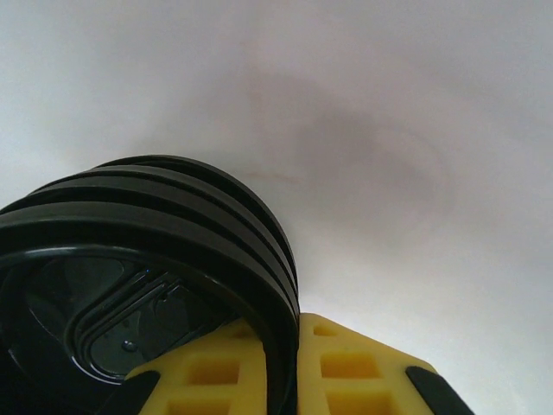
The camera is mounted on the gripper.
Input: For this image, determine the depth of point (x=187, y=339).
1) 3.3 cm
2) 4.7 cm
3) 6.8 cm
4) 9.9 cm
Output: 4
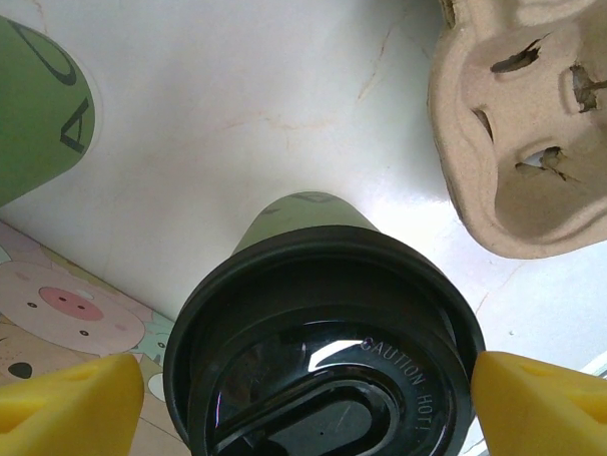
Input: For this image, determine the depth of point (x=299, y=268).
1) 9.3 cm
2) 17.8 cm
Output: 1
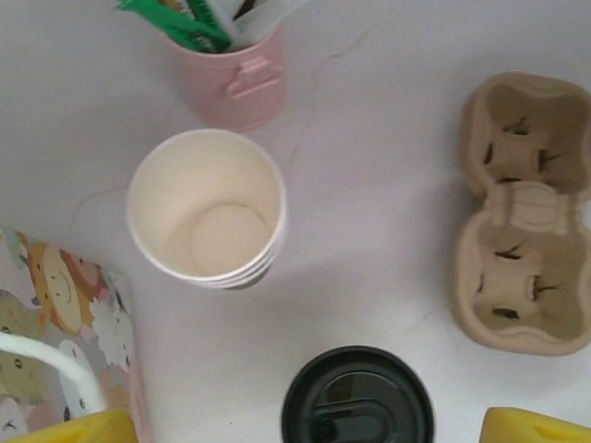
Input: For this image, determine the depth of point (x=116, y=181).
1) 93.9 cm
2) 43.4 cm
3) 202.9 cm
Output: 2
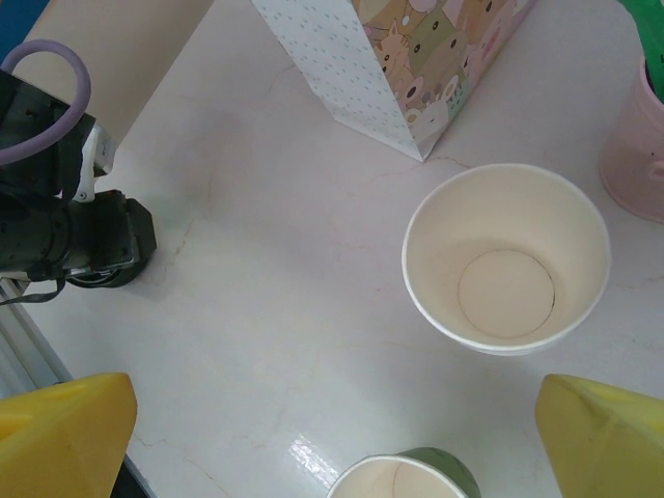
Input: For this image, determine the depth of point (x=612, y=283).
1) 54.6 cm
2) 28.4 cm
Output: 2
